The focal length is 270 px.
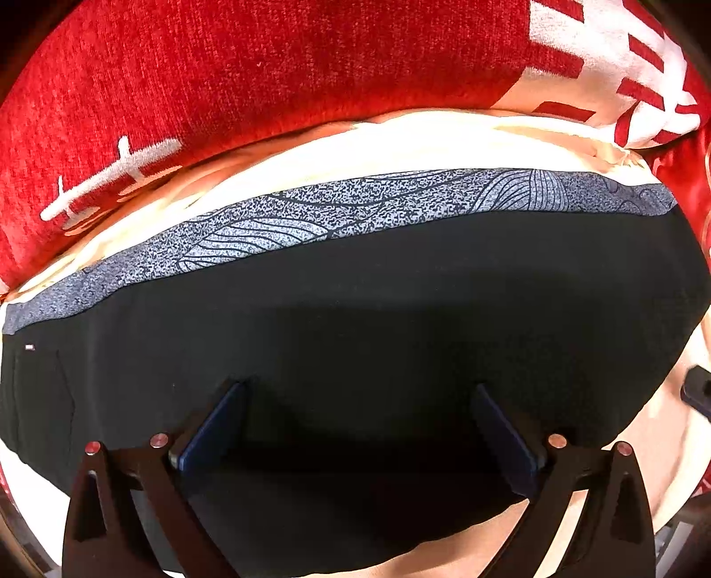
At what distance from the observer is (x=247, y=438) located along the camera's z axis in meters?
0.101

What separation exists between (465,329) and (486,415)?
0.038 metres

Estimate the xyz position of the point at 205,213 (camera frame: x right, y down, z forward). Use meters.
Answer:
(-0.086, -0.051, 0.133)

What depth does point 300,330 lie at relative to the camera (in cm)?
11.3

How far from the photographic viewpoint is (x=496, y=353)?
10.4 cm

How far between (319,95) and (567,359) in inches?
7.26

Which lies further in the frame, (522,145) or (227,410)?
(522,145)

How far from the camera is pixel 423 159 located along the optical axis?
0.137m

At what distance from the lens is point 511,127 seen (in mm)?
139

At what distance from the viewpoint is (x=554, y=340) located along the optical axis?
104 millimetres

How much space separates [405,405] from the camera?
0.101 m

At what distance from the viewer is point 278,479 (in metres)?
0.093

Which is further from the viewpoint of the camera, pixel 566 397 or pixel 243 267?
pixel 243 267

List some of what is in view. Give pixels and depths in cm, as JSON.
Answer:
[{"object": "grey patterned strip", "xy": [338, 209], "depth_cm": 12.4}, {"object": "cream sheet", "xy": [400, 151], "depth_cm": 14.0}]

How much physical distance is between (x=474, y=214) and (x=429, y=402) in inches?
3.69

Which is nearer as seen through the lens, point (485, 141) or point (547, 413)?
point (547, 413)

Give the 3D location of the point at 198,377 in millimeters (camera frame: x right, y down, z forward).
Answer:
(-75, 35, 109)

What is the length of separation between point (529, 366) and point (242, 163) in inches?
7.56
